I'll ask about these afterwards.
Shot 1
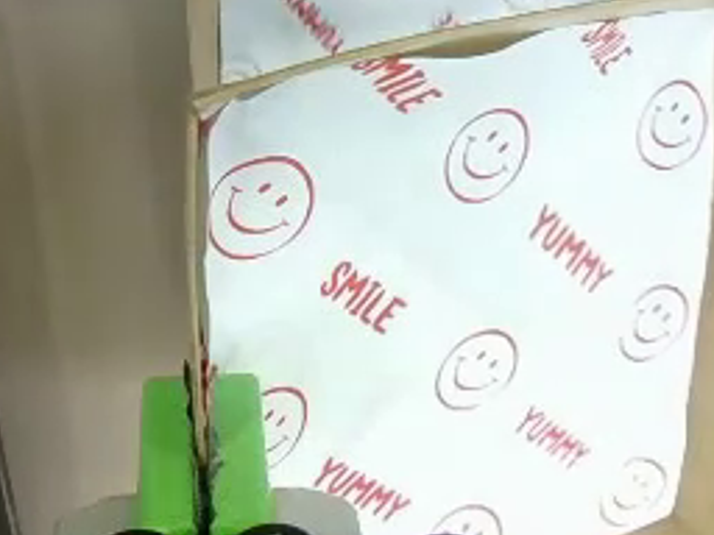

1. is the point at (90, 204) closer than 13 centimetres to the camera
No
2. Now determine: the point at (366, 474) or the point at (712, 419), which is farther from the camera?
Of the point at (366, 474) and the point at (712, 419), the more remote from the camera is the point at (712, 419).
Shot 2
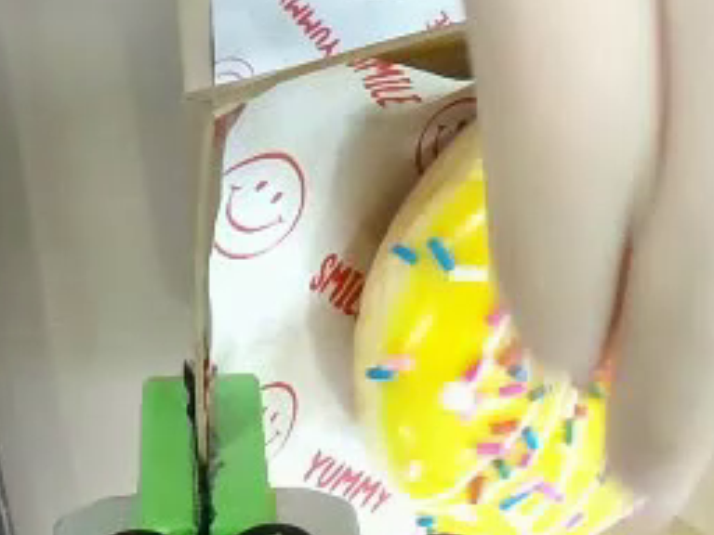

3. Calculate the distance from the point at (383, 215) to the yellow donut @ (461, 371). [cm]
The Euclidean distance from the point at (383, 215) to the yellow donut @ (461, 371) measures 3.0 centimetres.
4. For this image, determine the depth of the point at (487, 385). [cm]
The distance from the camera to the point at (487, 385) is 17.4 centimetres.
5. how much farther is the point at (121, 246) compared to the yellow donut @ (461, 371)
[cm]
The front-to-back separation from the yellow donut @ (461, 371) back to the point at (121, 246) is 14.4 centimetres.
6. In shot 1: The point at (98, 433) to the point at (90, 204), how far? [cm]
The estimated distance from the point at (90, 204) to the point at (98, 433) is 8.4 centimetres.
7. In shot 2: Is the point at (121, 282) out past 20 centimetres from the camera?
Yes
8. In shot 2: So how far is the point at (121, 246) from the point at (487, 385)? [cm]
Straight-line distance, the point at (121, 246) to the point at (487, 385): 17.3 centimetres.
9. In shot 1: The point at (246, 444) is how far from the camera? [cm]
Relative to the camera, the point at (246, 444) sits at a depth of 13.1 centimetres.
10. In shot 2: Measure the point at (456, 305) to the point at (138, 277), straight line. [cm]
The straight-line distance between the point at (456, 305) and the point at (138, 277) is 17.8 centimetres.
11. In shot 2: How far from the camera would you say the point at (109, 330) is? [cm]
The estimated depth of the point at (109, 330) from the camera is 32.5 centimetres.
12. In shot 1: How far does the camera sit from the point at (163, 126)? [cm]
The point at (163, 126) sits 30.5 centimetres from the camera.
